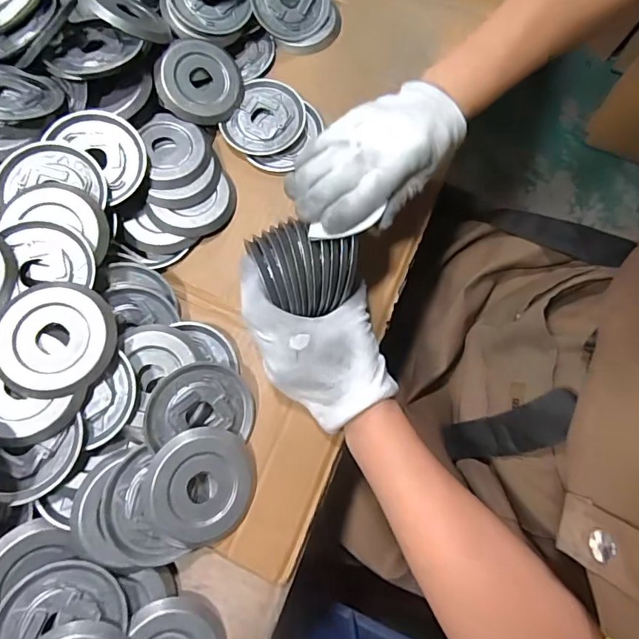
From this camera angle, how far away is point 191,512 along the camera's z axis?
0.376 m

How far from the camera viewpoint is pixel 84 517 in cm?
35.6

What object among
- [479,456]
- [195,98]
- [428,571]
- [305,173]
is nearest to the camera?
[428,571]

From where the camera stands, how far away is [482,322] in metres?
0.490

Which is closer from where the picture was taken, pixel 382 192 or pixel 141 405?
pixel 382 192

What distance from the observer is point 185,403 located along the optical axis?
37.5cm

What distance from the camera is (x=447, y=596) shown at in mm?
308

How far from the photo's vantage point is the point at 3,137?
0.360 metres

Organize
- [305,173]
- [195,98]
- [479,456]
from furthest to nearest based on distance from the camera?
1. [479,456]
2. [195,98]
3. [305,173]

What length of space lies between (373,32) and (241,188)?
0.800 ft

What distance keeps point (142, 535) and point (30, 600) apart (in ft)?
0.264

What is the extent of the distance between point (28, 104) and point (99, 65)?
0.224 feet

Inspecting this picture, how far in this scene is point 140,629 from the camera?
14.52 inches

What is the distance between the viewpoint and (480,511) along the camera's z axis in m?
0.326

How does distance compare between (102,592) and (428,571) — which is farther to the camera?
(102,592)

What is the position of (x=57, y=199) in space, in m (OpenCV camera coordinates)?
(-0.216, -0.100, 0.361)

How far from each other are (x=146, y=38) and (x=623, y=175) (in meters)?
1.340

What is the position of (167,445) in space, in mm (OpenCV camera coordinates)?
(-119, 95, 374)

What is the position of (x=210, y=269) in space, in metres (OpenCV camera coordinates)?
(-0.102, -0.049, 0.425)

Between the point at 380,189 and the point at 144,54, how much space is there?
10.45 inches

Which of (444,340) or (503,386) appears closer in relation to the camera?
(503,386)

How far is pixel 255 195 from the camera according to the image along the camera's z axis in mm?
432

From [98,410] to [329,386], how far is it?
18.0 centimetres
